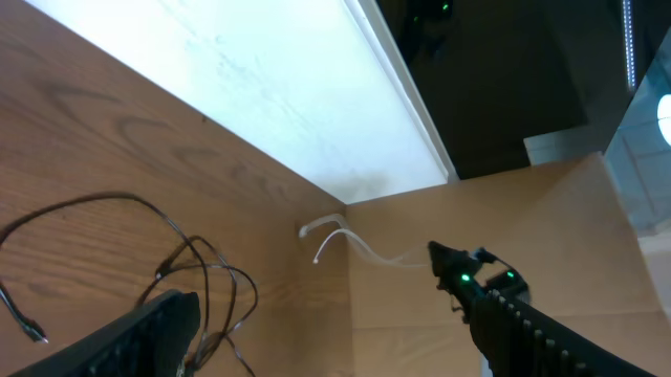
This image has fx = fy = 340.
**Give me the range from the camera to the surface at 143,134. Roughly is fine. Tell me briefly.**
Approximately 537 millimetres.

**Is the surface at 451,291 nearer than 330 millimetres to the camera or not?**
No

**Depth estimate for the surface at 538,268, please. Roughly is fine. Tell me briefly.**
It's roughly 890 millimetres from the lens.

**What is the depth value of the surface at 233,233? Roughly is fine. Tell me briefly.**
Somewhere near 674 millimetres.

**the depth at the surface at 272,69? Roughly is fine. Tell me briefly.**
Close to 569 millimetres.

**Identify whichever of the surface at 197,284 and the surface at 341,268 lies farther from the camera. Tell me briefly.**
The surface at 341,268 sits farther back.

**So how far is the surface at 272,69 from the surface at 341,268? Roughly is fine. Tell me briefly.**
roughly 691 millimetres

